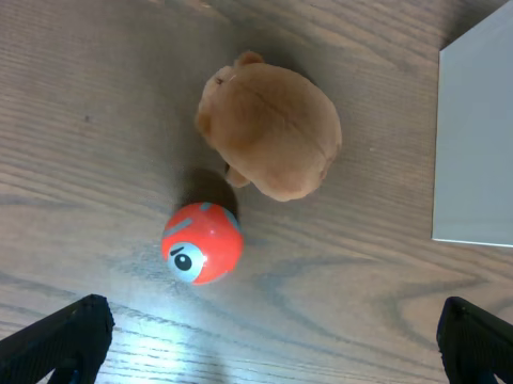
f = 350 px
In the camera view, which side of the eye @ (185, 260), right or left, faces toward the gripper? right
If the eye stays put and the brown plush toy is nudged so they separate, which way is the brown plush toy nudged, left or right, as the camera sees it? right
